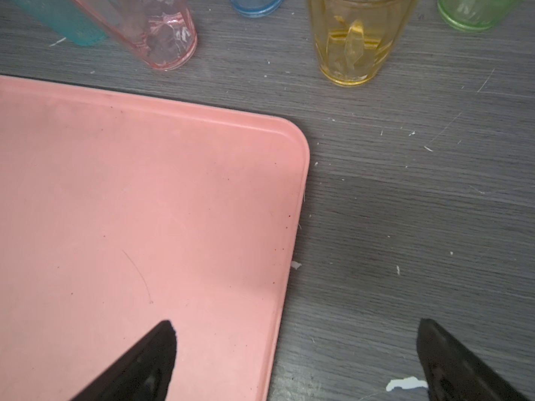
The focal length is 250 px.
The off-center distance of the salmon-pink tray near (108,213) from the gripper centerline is 0.165 m left.
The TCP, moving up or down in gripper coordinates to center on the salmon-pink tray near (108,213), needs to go 0.032 m down.
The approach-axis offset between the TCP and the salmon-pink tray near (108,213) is 0.128 m.
